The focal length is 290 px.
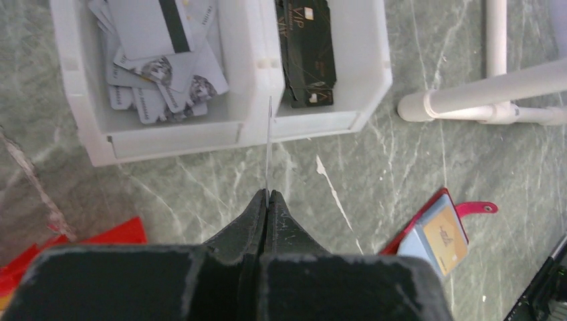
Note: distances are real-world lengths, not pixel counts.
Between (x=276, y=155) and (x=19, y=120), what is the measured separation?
205 mm

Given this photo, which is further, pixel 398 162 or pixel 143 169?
pixel 398 162

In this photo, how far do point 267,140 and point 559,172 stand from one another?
0.667 m

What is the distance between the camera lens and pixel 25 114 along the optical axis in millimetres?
206

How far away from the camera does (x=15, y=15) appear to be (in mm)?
203

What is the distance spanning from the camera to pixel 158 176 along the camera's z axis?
24.6 centimetres

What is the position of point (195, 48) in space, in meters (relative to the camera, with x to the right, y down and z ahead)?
(-0.073, -0.095, 0.240)

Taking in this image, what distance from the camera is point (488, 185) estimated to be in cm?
46.5

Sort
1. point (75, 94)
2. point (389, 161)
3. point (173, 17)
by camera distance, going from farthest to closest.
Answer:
1. point (389, 161)
2. point (173, 17)
3. point (75, 94)

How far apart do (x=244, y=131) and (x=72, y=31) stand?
123 millimetres

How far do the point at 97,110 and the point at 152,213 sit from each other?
0.332 ft

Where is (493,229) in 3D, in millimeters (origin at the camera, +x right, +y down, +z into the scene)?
(349, 112, 474)

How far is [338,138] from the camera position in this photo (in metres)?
0.330

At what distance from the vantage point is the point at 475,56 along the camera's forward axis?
445 mm

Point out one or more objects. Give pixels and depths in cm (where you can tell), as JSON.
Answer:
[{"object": "white bin", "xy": [257, 60], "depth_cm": 20.1}, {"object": "thin credit card", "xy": [267, 148]}]

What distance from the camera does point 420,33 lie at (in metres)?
0.388

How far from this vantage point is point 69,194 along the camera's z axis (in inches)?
8.59

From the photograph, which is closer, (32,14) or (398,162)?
(32,14)
